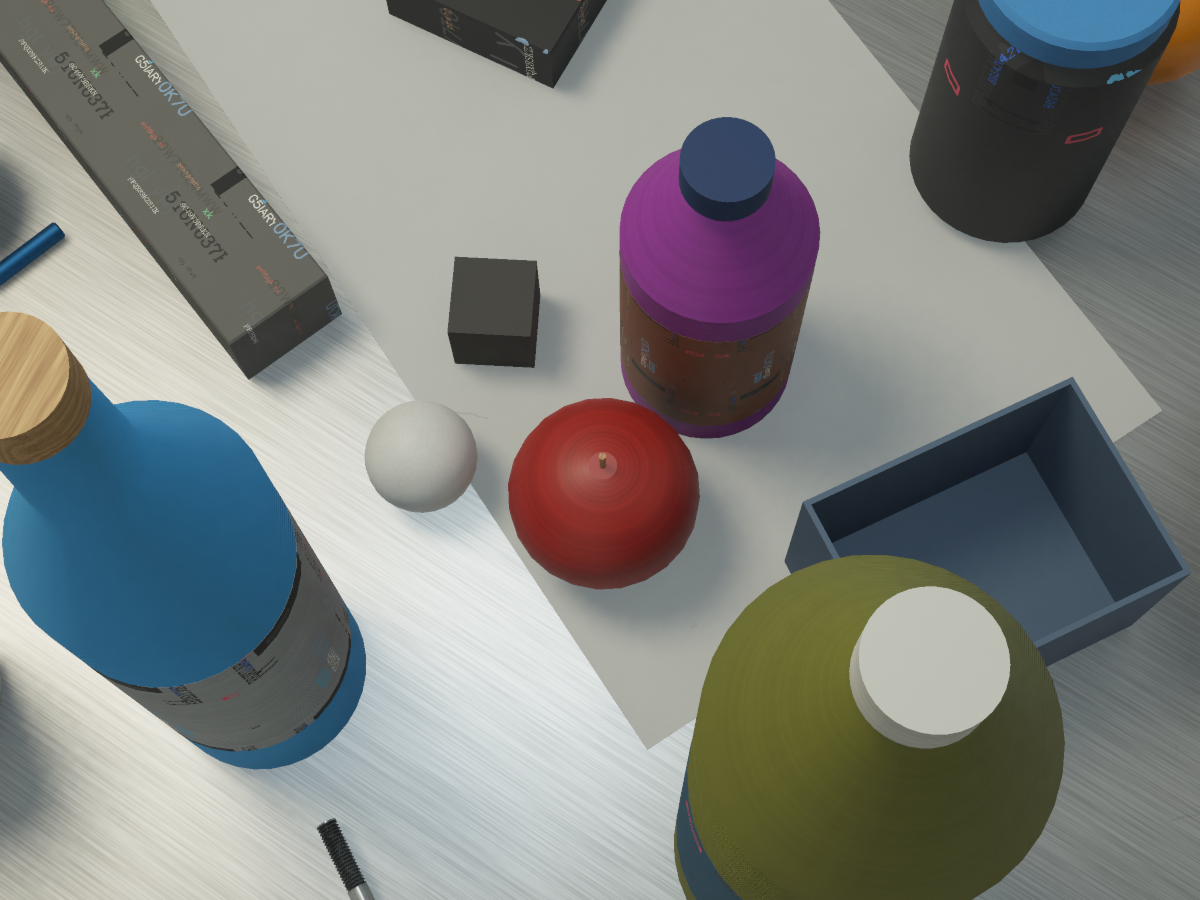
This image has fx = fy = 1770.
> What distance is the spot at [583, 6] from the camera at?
735 mm.
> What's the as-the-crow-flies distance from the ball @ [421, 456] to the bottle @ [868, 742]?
312 mm.
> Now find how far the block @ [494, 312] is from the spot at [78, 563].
261 mm.
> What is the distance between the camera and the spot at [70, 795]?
655 mm.
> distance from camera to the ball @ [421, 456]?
652 mm.
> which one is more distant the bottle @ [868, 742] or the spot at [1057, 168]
The spot at [1057, 168].
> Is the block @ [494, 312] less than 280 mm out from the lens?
No.
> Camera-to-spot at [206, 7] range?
765 mm.
